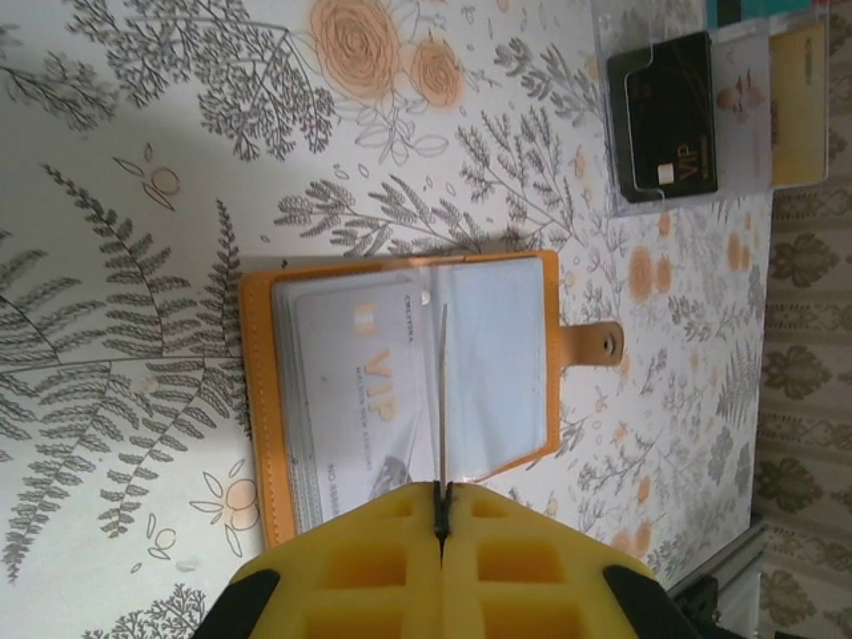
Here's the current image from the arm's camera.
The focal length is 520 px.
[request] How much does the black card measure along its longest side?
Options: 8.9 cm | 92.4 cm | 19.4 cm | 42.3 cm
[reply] 8.9 cm
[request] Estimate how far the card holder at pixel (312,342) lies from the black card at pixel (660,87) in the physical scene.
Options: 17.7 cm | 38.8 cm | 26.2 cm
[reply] 26.2 cm
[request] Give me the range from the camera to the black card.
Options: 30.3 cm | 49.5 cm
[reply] 30.3 cm
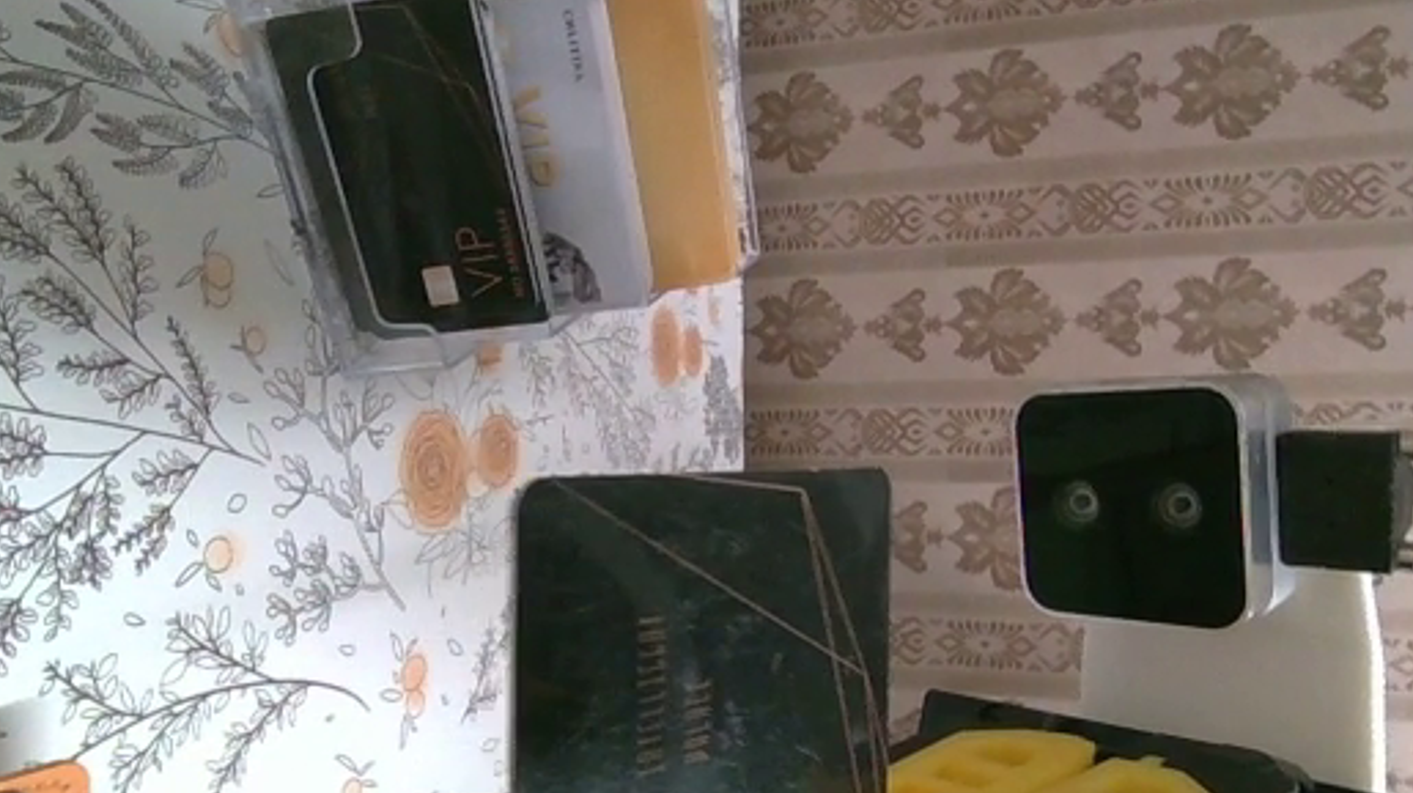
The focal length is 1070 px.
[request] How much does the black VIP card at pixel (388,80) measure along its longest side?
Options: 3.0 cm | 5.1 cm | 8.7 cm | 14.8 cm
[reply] 8.7 cm
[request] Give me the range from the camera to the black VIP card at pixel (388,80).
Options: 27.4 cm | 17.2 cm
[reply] 27.4 cm
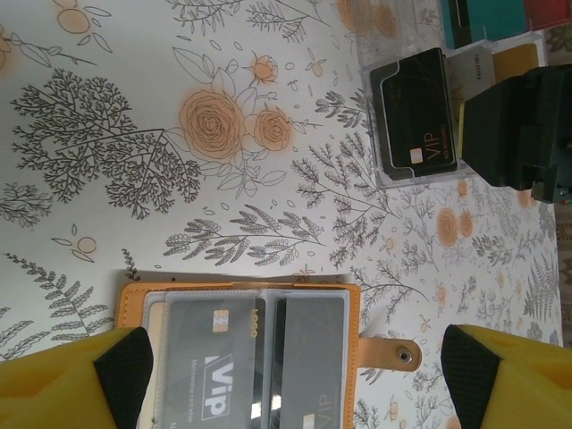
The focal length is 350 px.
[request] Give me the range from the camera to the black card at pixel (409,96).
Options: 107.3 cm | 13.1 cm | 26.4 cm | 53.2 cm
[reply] 26.4 cm
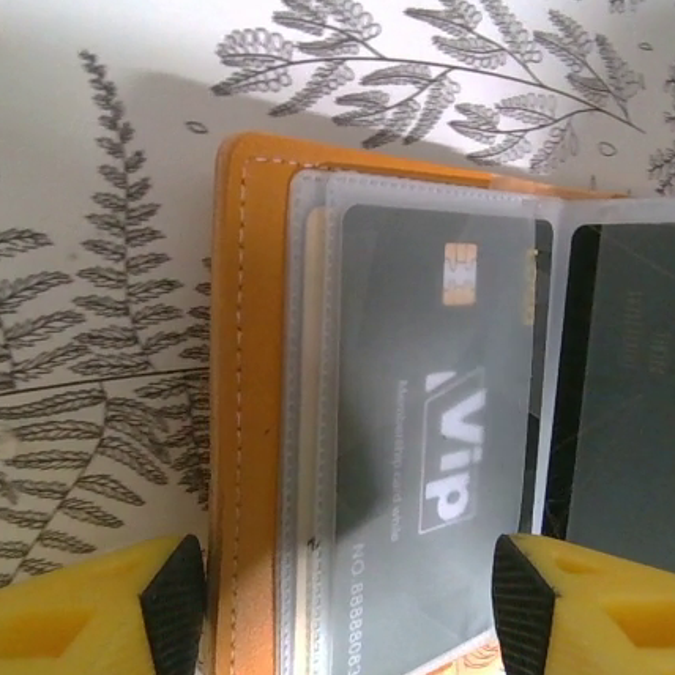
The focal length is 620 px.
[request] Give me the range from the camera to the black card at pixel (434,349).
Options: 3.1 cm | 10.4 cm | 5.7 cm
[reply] 10.4 cm
